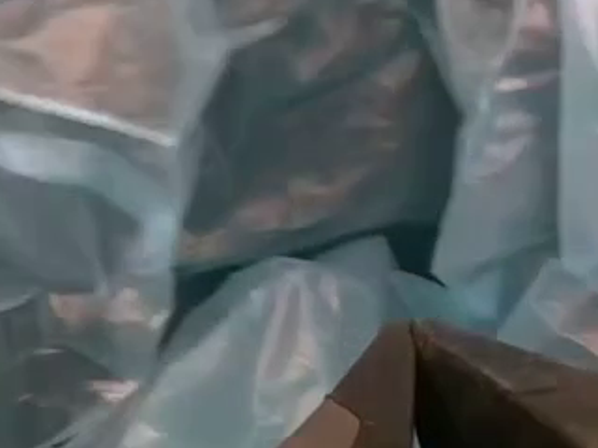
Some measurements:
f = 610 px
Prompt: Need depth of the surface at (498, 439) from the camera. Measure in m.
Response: The surface at (498, 439) sits about 0.062 m away.

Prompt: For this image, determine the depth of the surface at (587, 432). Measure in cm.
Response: About 4.9 cm.

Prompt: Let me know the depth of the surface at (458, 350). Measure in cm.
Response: Close to 8.0 cm.

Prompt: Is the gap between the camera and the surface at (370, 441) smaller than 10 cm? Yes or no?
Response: Yes.

